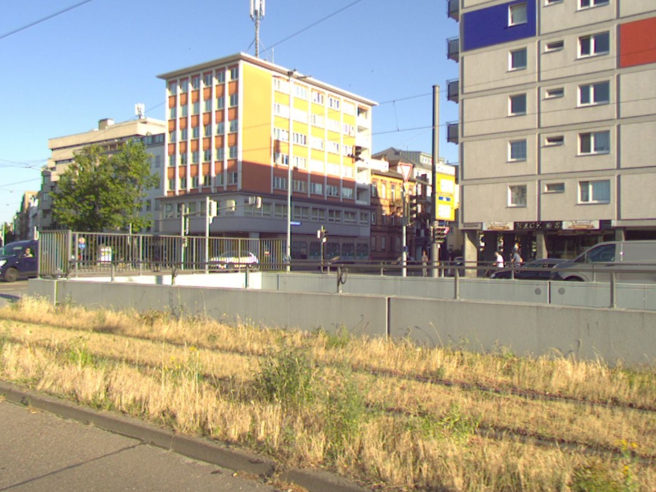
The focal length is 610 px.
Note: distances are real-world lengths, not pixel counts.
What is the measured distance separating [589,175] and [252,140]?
40.1 m

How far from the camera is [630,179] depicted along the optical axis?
34.2m

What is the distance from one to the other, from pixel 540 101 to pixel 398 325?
32.2 metres

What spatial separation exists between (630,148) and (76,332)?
32.6m

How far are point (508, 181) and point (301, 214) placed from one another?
38.7 metres

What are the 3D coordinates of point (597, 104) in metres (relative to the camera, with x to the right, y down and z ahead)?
(15.47, -7.96, 35.29)

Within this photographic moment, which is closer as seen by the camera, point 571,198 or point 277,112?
point 571,198

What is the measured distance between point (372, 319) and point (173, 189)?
67.0 m

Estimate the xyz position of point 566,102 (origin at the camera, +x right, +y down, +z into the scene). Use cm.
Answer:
(1412, -825, 3628)

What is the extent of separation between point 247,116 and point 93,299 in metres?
55.7

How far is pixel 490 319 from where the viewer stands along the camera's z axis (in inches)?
316

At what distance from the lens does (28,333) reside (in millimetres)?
10656

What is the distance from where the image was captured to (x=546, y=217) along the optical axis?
121 ft

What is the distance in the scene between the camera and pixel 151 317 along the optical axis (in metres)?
11.9

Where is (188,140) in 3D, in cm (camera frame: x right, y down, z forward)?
(-1632, -1203, 7064)

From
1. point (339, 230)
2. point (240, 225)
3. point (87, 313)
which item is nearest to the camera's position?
point (87, 313)

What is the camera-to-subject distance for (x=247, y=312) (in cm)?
1055

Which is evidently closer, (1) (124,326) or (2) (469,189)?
(1) (124,326)

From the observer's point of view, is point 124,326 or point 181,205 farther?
point 181,205

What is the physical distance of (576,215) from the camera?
35874 millimetres

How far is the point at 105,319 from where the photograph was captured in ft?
37.7

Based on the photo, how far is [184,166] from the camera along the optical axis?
71217mm

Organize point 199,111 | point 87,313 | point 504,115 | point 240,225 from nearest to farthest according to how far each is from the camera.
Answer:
point 87,313 → point 504,115 → point 240,225 → point 199,111
